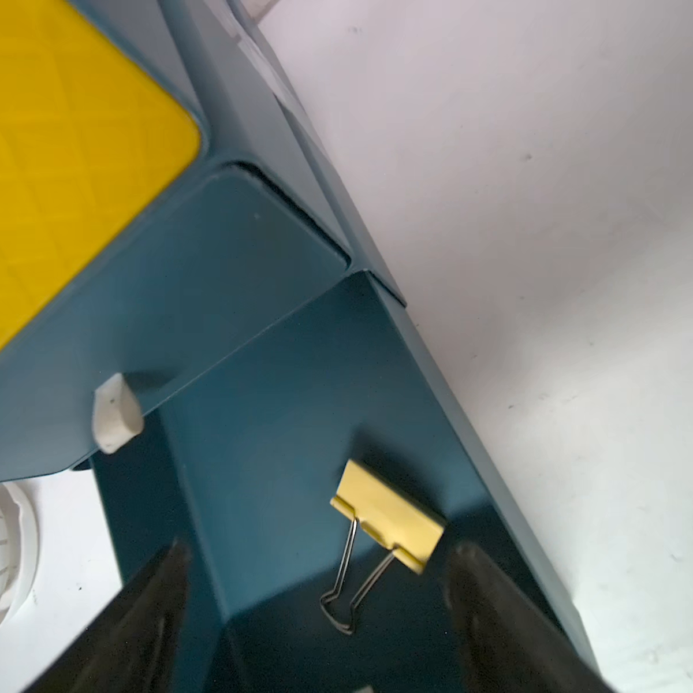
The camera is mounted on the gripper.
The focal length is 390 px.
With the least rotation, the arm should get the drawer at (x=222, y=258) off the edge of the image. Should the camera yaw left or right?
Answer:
Right
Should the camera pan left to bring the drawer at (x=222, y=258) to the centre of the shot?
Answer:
Yes
